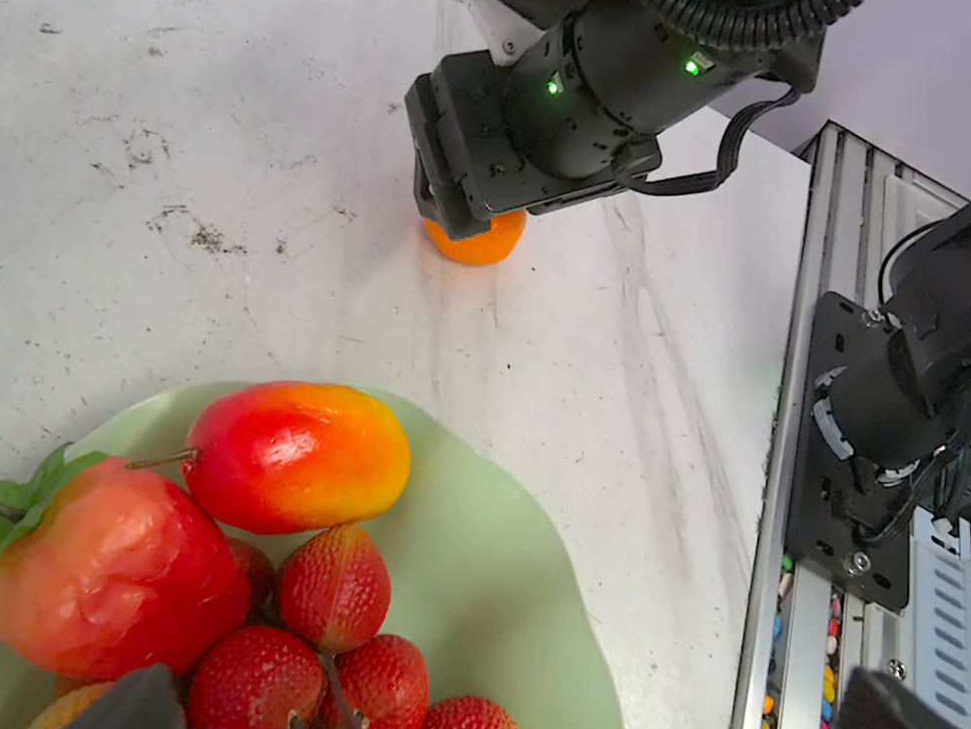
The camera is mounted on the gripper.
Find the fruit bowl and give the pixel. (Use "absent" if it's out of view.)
(507,529)

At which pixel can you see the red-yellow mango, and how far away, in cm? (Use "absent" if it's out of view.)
(299,454), 21.0 cm

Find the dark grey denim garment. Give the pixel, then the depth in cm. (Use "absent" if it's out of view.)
absent

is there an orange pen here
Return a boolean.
false

